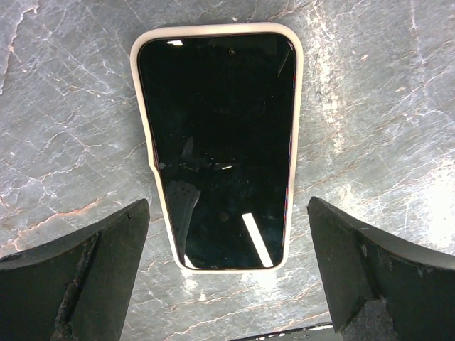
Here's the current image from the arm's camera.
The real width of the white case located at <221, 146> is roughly 0.080 m.
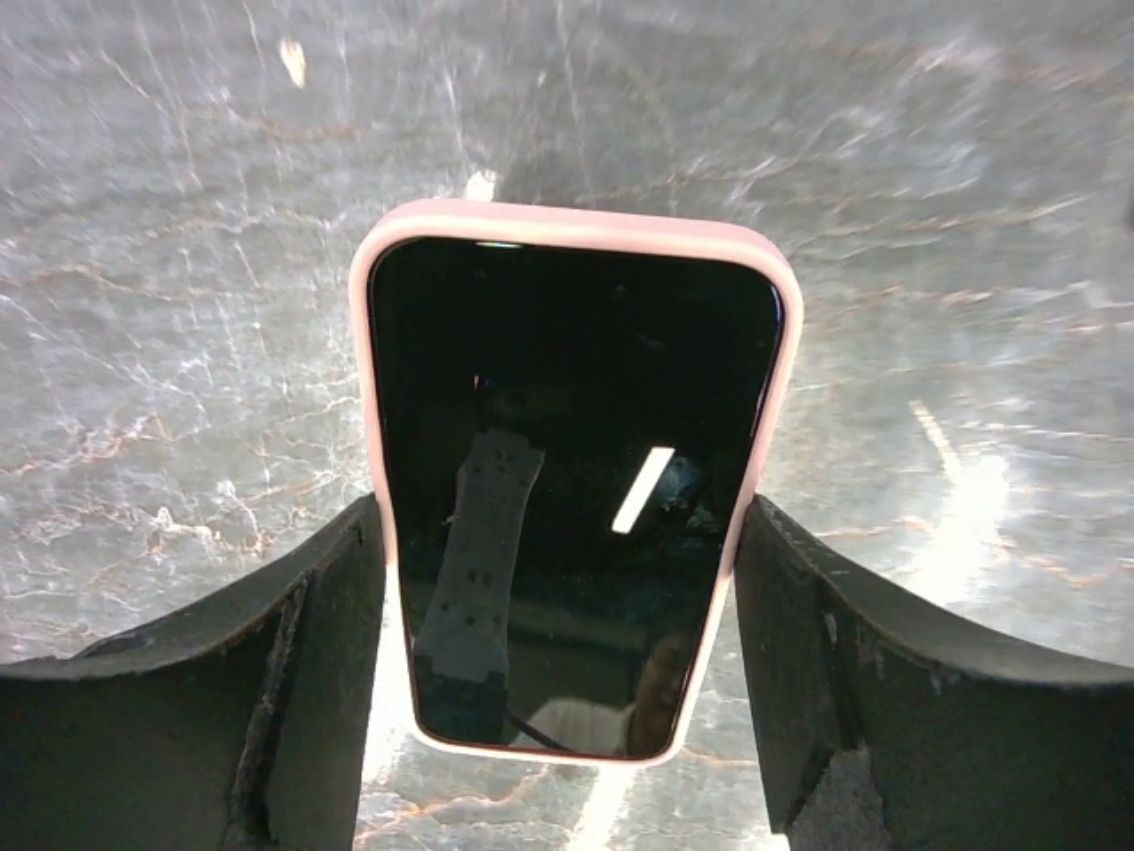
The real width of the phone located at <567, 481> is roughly 0.075 m.
